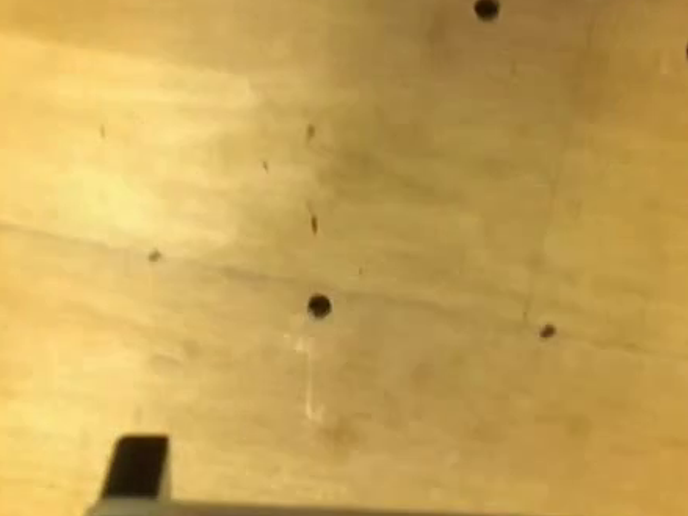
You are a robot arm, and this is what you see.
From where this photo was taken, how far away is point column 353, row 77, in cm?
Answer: About 45.7cm
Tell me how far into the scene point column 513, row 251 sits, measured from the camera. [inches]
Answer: About 18.1in
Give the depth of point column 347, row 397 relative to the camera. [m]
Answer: About 0.468m
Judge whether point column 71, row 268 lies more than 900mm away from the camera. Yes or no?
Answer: No
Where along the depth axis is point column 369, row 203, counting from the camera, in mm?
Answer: About 461mm
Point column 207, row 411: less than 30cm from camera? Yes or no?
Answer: No
